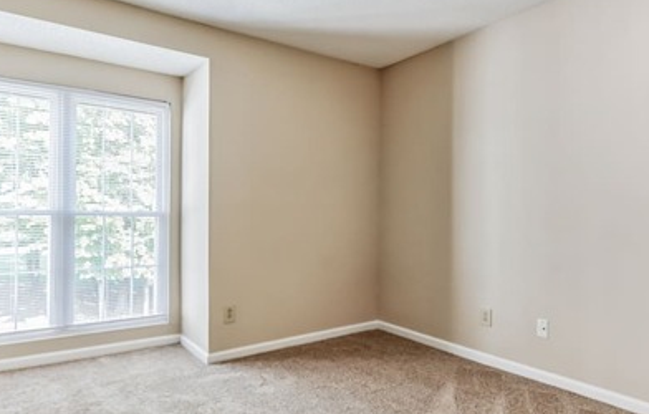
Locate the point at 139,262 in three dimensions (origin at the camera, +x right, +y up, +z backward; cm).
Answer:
(-151, -46, -378)

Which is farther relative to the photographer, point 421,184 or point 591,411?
point 421,184

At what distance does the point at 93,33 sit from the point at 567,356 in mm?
3649

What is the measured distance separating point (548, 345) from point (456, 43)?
2336 millimetres

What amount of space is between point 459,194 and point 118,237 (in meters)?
2.71

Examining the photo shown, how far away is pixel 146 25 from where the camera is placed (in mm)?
3217

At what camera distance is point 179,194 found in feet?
12.9

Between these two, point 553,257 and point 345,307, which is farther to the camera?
point 345,307

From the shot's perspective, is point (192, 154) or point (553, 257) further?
point (192, 154)

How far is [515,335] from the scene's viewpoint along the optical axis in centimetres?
316

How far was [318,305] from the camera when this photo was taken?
13.2ft

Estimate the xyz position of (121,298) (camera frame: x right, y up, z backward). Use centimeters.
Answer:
(-161, -74, -368)

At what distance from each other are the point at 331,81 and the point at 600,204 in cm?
241

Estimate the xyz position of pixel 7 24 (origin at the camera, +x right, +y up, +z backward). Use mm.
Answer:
(-1957, 1127, -2904)

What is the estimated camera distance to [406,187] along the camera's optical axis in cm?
413

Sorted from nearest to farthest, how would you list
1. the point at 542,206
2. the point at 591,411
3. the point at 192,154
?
the point at 591,411, the point at 542,206, the point at 192,154

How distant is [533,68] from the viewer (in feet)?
10.1

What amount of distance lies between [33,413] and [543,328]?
121 inches

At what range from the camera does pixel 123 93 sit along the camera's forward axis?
3684 mm

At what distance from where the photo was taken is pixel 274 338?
3770 millimetres

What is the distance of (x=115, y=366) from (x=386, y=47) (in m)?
3.24

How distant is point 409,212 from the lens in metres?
4.09

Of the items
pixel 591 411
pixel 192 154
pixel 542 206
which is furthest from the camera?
pixel 192 154
